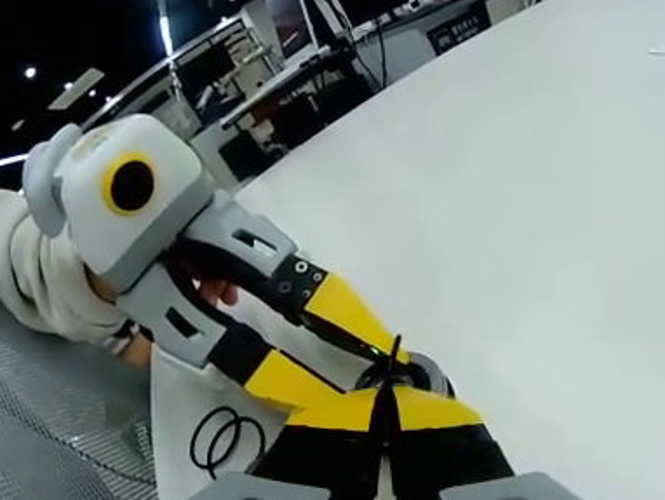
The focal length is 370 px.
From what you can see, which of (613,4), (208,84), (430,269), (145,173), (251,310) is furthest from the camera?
(208,84)

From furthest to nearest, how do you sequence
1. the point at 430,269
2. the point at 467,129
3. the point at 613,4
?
the point at 613,4
the point at 467,129
the point at 430,269

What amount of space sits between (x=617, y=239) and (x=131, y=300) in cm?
23.8

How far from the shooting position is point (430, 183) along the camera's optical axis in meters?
0.278

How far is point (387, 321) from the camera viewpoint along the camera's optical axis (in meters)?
0.194

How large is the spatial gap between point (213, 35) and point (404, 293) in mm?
5777

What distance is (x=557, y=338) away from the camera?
128 millimetres

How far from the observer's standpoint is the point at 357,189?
0.342 meters

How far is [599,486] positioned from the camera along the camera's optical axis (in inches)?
3.01

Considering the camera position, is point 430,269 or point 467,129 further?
point 467,129

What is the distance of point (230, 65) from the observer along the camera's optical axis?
3456 mm

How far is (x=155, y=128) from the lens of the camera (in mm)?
146

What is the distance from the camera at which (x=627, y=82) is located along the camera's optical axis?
0.224 m

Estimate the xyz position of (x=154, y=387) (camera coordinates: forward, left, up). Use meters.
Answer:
(0.269, 0.151, -0.117)

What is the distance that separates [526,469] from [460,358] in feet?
0.201

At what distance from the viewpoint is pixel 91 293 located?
19.9cm

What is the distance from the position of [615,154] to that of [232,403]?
0.287m

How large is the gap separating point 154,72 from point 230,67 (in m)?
2.184

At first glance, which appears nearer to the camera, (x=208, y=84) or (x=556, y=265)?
(x=556, y=265)

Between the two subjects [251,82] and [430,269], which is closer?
[430,269]

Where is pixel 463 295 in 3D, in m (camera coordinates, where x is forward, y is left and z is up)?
(0.177, -0.066, -0.024)

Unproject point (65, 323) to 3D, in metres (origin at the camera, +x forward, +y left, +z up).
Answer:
(0.216, 0.197, -0.058)
